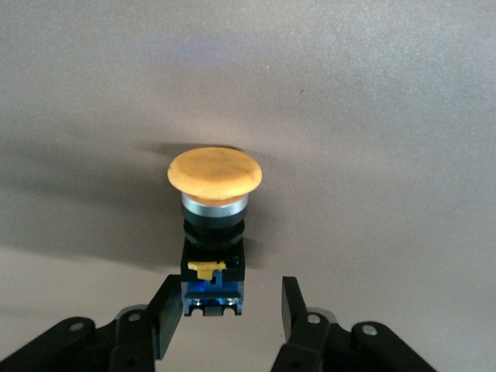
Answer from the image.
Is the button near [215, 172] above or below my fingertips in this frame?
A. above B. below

A. above

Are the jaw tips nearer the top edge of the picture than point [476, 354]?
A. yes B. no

A. yes

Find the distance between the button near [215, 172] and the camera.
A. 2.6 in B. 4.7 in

B. 4.7 in

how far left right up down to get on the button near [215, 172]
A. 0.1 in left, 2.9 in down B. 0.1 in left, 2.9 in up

B. 0.1 in left, 2.9 in up

